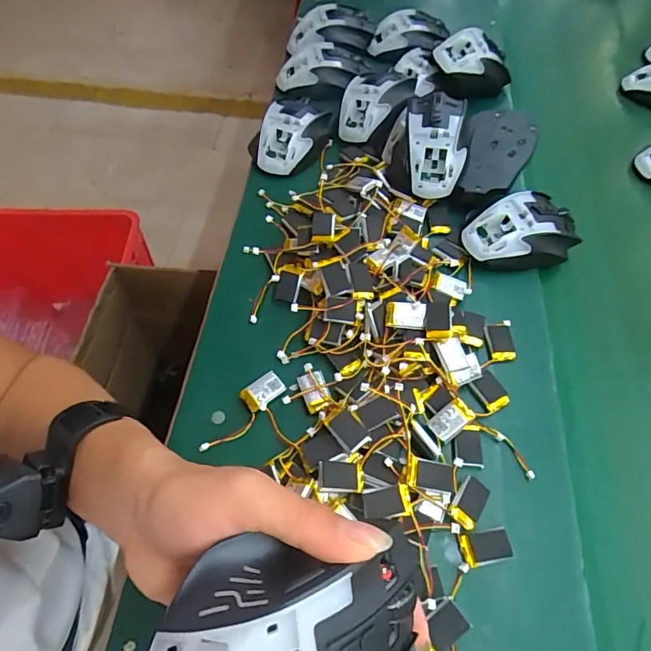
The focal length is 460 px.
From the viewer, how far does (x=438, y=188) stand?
1.492 ft

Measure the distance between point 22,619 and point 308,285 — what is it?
312mm

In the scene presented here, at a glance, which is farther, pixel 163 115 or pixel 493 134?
pixel 163 115

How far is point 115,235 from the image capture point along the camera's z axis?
3.396 ft

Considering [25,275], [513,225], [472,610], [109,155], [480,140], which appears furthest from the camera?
[109,155]

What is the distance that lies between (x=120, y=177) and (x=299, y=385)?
1592 mm

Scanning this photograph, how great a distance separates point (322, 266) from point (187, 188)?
135.9cm

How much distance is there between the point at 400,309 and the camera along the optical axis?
0.37 m

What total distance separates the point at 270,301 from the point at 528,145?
1.014 feet

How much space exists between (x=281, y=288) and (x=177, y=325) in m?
0.56

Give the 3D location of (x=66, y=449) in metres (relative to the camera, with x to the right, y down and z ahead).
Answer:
(-0.150, 0.072, 0.268)

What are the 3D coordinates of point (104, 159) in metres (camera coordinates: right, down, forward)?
(-0.802, -0.602, 1.676)

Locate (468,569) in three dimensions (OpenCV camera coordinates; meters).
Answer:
(0.094, 0.161, 0.304)

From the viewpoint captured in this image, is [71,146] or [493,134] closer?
[493,134]

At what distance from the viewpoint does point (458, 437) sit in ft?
1.14

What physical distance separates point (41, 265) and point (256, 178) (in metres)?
0.82

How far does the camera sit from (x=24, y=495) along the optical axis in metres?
0.24

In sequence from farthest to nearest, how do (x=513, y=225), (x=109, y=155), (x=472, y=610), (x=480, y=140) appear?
(x=109, y=155) > (x=480, y=140) > (x=513, y=225) > (x=472, y=610)

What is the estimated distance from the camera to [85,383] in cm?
35.4

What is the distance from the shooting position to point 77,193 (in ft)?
5.57

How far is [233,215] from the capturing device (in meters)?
1.49

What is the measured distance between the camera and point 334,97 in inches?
22.57

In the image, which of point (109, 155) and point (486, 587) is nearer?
point (486, 587)
